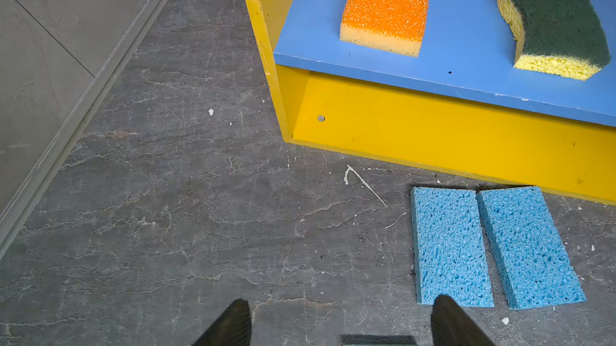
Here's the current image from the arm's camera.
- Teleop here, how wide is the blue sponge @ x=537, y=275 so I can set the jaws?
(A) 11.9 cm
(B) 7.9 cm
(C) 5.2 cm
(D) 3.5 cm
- B
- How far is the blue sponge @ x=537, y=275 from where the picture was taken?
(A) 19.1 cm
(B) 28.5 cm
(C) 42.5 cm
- B
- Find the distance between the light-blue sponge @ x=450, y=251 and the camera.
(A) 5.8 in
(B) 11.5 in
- B
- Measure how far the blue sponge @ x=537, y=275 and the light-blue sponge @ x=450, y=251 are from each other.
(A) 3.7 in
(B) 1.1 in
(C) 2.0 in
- A
